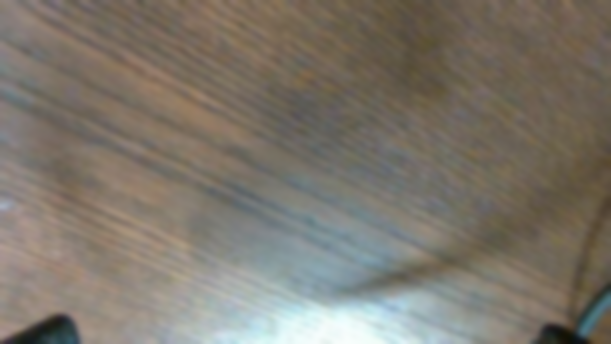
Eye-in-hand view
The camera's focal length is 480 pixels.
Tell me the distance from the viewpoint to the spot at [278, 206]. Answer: 123 millimetres
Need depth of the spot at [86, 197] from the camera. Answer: 114 millimetres
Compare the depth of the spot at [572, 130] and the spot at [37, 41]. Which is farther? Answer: the spot at [572, 130]
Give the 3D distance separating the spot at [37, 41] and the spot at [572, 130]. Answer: 136 millimetres
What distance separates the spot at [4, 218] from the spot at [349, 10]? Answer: 94 millimetres
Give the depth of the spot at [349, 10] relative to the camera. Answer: 109 millimetres
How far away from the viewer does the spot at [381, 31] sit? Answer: 112 millimetres
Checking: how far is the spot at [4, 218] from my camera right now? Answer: 112 millimetres
